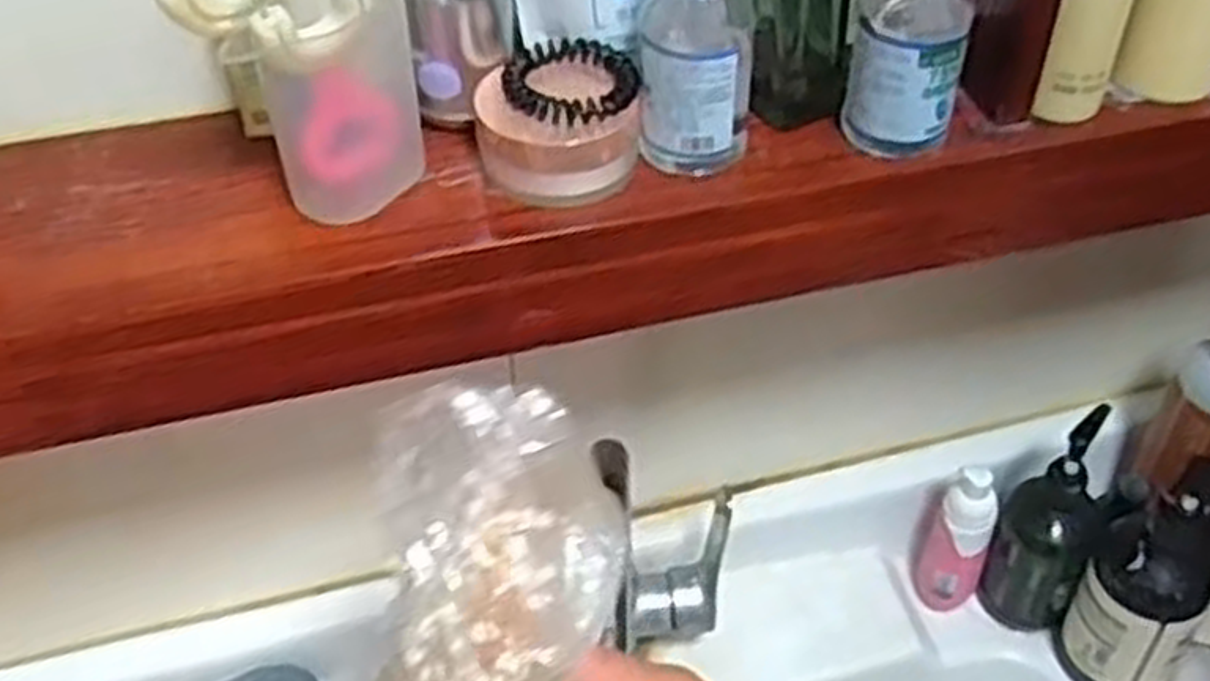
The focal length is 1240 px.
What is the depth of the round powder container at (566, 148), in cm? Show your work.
Edges: (474, 132), (640, 132)
Actual size ≈ 6.6 cm
Size in pixels = 640 − 474 = 166 px
Depth = focal length × actual size / size in pixels = 1240 × 6.6 / 166 = 49.3 cm
